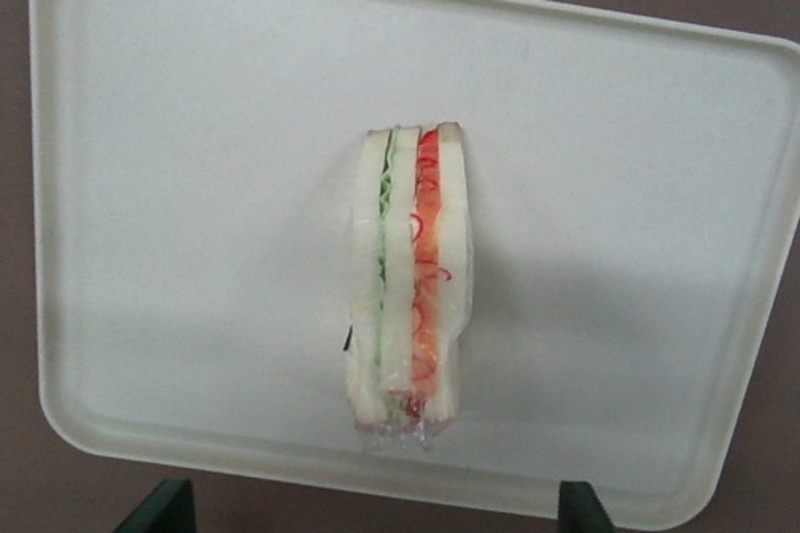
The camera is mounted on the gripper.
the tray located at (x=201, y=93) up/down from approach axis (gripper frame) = up by 0.12 metres
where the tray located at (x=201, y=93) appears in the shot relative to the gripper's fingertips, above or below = above
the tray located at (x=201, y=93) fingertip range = 0.23 metres
